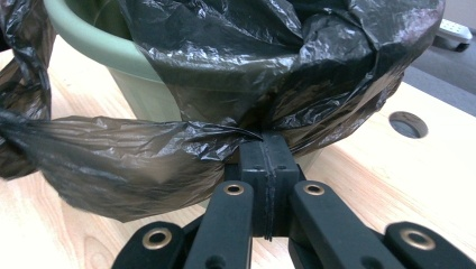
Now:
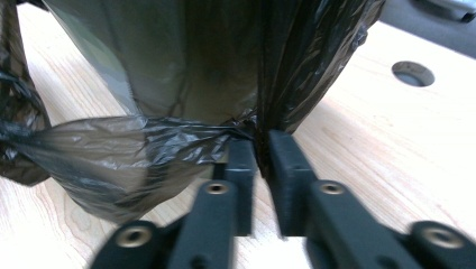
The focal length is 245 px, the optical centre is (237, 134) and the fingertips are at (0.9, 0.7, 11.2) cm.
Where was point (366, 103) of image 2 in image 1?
[365, 154]
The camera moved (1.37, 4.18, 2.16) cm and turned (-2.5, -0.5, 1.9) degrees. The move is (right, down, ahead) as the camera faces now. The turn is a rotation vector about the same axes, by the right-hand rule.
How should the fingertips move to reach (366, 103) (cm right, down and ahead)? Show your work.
Same point in image 1: (365, 154)
Lens distortion: small
Without the rotation = (365, 154) rotated by (2.5, 0.5, -1.9) degrees = (368, 139)
Disparity in y = 139 - 103 = 36 px
Pixels from centre = 139 - 134 = 5 px
Depth = (focal length × move down - pixels from centre × move ahead) / disparity = (245 × 4.18 - 5 × 2.16) / 36 = (1024.1 - 10.8) / 36 = 1013.3 / 36 = 28.1 cm
Right of the camera = (x - centre x) × depth / focal length = (366 - 237) × 28.1 / 245 = 14.8 cm
Down from the camera = (y - centre y) × depth / focal length = (103 - 134) × 28.1 / 245 = -3.6 cm
Offset = (right, down, depth) - fingertips = (14.8, -3.6, 28.1) - (0.9, 0.7, 11.2) = (13.9, -4.3, 16.9) cm
Would the fingertips close on that exact spot? no
